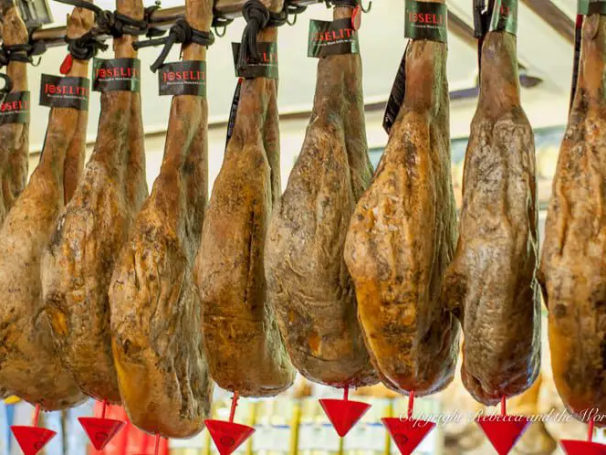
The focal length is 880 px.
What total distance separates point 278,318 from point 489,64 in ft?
2.17

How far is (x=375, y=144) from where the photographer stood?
4.62m

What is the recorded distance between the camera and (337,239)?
1.76 m

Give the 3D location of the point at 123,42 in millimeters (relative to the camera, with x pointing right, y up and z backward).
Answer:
(-464, 478, -2268)

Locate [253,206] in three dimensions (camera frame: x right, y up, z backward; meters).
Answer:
(-0.11, 0.05, -1.94)

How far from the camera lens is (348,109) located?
1.90m

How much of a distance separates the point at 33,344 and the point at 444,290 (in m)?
1.10

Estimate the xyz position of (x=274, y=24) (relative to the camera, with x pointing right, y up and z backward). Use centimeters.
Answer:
(-7, 48, -208)

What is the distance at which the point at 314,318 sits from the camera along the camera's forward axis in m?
1.78

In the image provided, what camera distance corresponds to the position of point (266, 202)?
6.42ft

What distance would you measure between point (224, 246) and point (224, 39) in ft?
7.40

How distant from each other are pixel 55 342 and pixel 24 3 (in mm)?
2108

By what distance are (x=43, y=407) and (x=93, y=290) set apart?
48 centimetres

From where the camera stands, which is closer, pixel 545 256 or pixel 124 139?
pixel 545 256

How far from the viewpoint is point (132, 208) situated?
2.17 m

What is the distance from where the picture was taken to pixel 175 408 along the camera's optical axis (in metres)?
2.00

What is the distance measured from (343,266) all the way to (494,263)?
33 centimetres

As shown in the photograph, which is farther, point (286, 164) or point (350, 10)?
point (286, 164)

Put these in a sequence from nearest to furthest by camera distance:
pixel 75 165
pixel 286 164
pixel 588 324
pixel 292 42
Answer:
pixel 588 324
pixel 75 165
pixel 292 42
pixel 286 164

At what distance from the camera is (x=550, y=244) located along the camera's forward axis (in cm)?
152

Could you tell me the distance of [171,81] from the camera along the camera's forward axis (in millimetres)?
2135

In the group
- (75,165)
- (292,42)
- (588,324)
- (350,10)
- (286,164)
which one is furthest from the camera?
(286,164)

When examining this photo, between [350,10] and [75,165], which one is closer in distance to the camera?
[350,10]
